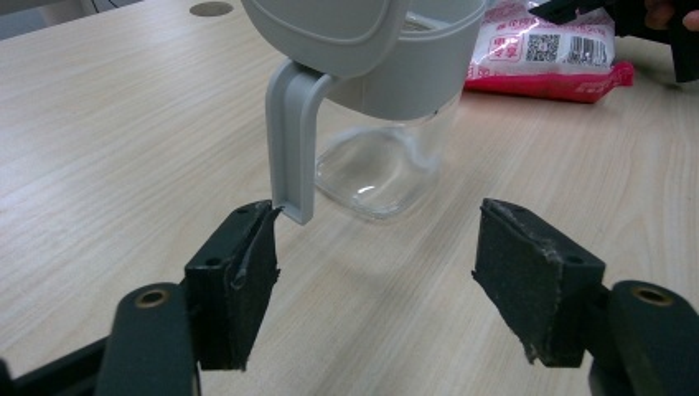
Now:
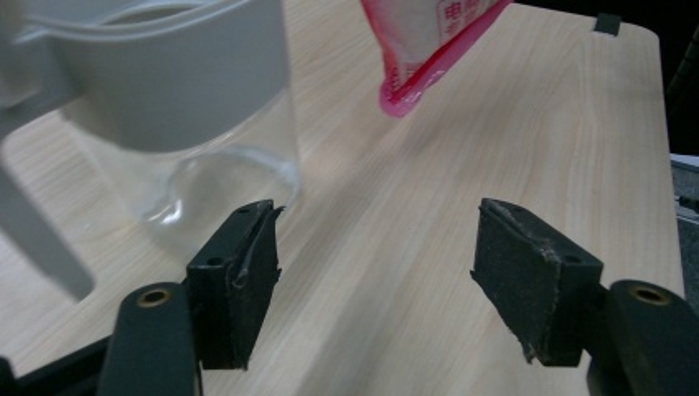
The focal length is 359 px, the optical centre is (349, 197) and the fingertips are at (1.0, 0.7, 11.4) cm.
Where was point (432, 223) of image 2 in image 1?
[547, 208]
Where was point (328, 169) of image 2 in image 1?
[454, 157]
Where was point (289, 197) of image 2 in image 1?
[425, 177]
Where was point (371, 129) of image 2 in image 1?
[486, 129]
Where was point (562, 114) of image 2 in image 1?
[656, 132]
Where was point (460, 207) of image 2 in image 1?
[570, 197]
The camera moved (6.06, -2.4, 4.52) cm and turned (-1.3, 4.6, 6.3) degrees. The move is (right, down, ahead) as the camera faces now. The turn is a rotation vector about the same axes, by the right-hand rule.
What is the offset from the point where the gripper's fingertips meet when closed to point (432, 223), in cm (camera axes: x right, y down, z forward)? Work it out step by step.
Same point in image 1: (547, 208)
Lens distortion: small
With the camera's turn undone = (547, 208) rotated by (1.3, -4.6, -6.3) degrees = (511, 180)
Parallax in x = 511 - 432 = 79 px
Pixels from centre = 511 - 349 = 162 px
Depth = (focal length * move right - pixels from centre * move ahead) / parallax = (359 * 6.06 - 162 * 4.52) / 79 = (2175.54 - 732.24) / 79 = 1443.3 / 79 = 18.3 cm
Right of the camera = (x - centre x) * depth / focal length = (432 - 349) * 18.3 / 359 = 4.2 cm
Down from the camera = (y - centre y) * depth / focal length = (223 - 197) * 18.3 / 359 = 1.3 cm
From the fingertips = (right, down, depth) - fingertips = (4.2, 1.3, 18.3) - (1.0, 0.7, 11.4) = (3.2, 0.6, 6.9) cm
Between the fingers? no
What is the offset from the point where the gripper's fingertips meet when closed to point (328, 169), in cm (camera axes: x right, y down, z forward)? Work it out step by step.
Same point in image 1: (454, 157)
Lens distortion: small
With the camera's turn undone = (454, 157) rotated by (1.3, -4.6, -6.3) degrees = (418, 140)
Parallax in x = 418 - 328 = 90 px
Pixels from centre = 418 - 349 = 69 px
Depth = (focal length * move right - pixels from centre * move ahead) / parallax = (359 * 6.06 - 69 * 4.52) / 90 = (2175.54 - 311.88) / 90 = 1863.66 / 90 = 20.7 cm
Right of the camera = (x - centre x) * depth / focal length = (328 - 349) * 20.7 / 359 = -1.2 cm
Down from the camera = (y - centre y) * depth / focal length = (169 - 197) * 20.7 / 359 = -1.6 cm
From the fingertips = (right, down, depth) - fingertips = (-1.2, -1.6, 20.7) - (1.0, 0.7, 11.4) = (-2.2, -2.3, 9.3) cm
Between the fingers? no
